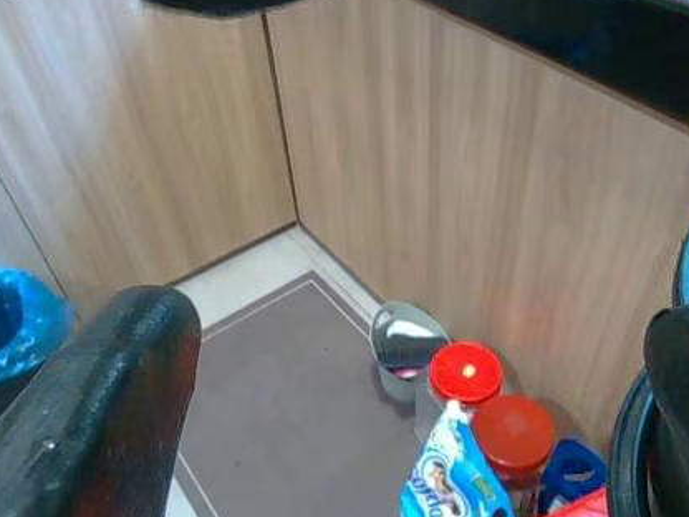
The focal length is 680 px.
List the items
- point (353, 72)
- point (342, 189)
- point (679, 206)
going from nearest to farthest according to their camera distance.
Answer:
point (679, 206), point (353, 72), point (342, 189)

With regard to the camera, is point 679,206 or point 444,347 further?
point 444,347

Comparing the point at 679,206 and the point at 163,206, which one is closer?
the point at 679,206

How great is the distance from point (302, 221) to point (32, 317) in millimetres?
612

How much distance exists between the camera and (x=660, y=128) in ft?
1.864

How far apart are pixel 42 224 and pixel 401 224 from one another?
61.0cm

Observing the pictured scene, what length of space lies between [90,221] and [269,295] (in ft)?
1.184

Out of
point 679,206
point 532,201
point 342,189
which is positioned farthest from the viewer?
point 342,189

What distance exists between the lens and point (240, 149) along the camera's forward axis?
4.160 ft

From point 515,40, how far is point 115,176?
764 mm

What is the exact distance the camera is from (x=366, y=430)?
111.3cm

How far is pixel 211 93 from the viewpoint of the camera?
3.883 feet

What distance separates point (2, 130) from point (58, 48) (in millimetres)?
153

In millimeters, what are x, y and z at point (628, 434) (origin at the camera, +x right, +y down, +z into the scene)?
(104, 64, 237)

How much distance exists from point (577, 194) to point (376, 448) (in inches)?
22.97

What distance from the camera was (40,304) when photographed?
1.088 m

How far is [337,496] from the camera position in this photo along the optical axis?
3.413 ft

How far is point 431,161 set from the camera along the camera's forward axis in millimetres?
909

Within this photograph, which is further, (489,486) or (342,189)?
(342,189)

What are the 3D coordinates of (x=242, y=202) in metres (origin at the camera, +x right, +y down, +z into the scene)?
(-0.202, -0.110, 1.330)

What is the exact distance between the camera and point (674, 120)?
0.551m

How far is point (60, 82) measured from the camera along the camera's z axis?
1045 mm

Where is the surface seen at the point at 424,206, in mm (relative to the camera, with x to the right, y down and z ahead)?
(120, -77, 986)
